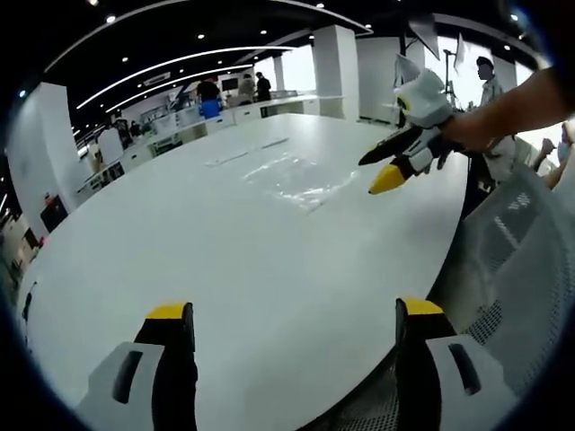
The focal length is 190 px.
Which sits further from the lens, the spot at 342,214 or the spot at 305,285?

the spot at 342,214

distance from camera to the spot at 248,233?

10.9 in

Need to know the nearer one: the spot at 272,171 or the spot at 365,103.

the spot at 272,171

What is the depth value of the spot at 178,177?

19.9 in

For this image, determine the depth of the spot at 275,177.

16.0 in

Distance of the spot at 305,285 relative to the spot at 365,103?

199.5 in

